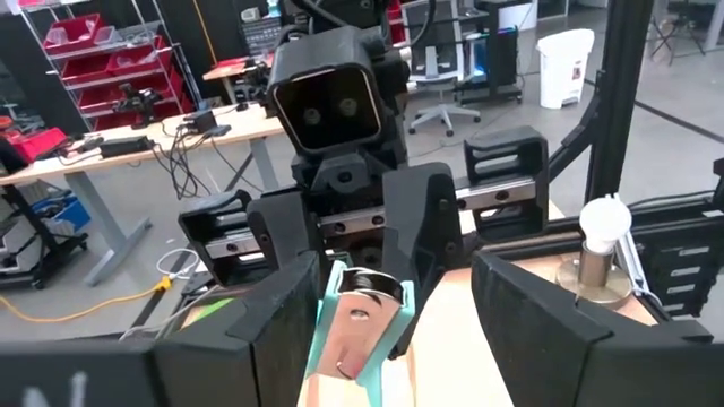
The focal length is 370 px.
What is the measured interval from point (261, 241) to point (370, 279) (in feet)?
0.318

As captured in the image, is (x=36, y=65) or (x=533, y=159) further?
(x=36, y=65)

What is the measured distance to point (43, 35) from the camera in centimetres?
412.5

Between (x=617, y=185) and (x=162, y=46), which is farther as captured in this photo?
(x=162, y=46)

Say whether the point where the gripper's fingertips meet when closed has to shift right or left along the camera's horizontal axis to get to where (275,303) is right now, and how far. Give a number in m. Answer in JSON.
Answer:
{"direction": "left", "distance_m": 0.028}

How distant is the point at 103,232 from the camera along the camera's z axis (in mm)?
2505

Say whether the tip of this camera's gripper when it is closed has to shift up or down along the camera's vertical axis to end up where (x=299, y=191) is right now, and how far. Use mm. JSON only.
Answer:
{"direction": "up", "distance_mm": 26}

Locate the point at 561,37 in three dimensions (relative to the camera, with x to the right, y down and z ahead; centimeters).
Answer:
(176.7, -152.2, 326.1)

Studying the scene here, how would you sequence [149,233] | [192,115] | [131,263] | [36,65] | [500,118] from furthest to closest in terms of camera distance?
1. [36,65]
2. [500,118]
3. [149,233]
4. [131,263]
5. [192,115]

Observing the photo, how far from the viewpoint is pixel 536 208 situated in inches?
7.21

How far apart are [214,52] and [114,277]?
315.9cm

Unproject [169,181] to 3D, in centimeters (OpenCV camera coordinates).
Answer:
(-195.0, -25.6, 362.6)

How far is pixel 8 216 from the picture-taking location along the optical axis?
2.322m

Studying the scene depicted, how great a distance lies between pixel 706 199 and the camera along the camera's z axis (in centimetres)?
63.7

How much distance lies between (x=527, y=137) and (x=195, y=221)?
0.171 meters

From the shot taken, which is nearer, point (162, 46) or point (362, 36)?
point (362, 36)

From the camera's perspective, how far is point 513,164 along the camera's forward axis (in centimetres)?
17.6

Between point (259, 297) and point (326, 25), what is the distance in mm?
178

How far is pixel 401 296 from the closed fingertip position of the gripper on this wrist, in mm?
18

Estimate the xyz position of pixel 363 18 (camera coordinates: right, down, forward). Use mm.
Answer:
(-1, -107, 206)

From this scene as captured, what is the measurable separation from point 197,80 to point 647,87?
4.985 meters

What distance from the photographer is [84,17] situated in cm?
415.3

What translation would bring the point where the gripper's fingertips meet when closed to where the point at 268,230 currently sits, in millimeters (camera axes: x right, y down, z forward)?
(-53, -9, 55)

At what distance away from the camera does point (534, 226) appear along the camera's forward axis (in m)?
0.188

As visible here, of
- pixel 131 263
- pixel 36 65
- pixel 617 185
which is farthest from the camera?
pixel 36 65

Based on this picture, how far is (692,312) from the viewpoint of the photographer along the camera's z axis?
671mm

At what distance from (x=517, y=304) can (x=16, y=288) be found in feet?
11.227
